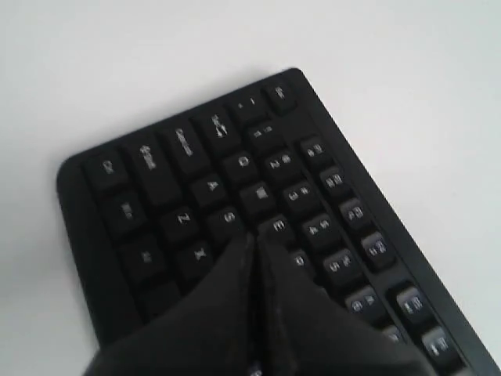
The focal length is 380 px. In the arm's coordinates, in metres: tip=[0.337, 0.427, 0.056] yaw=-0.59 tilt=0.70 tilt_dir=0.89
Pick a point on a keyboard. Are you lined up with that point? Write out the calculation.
Keyboard: at (258, 160)
Going straight down, the gripper lands at: (238, 290)
Gap right in the image ≈ 0.006 m
Gap up in the image ≈ 0.061 m
Image right, in the arm's axes = (cos(yaw), sin(yaw)) = (cos(-0.59), sin(-0.59)) = (0.831, -0.556)
Image up, in the arm's axes = (-sin(yaw), cos(yaw)) = (0.556, 0.831)
Move = gap right * image right + gap up * image up = 0.006 * (0.831, -0.556) + 0.061 * (0.556, 0.831) = (0.039, 0.047) m
New position = tip + move = (0.337, 0.427) + (0.039, 0.047) = (0.376, 0.474) m
Distance to move = sqrt(0.039^2 + 0.047^2) = 0.061 m
Lined up (within 0.02 m)? 0.061 >= 0.02, so no
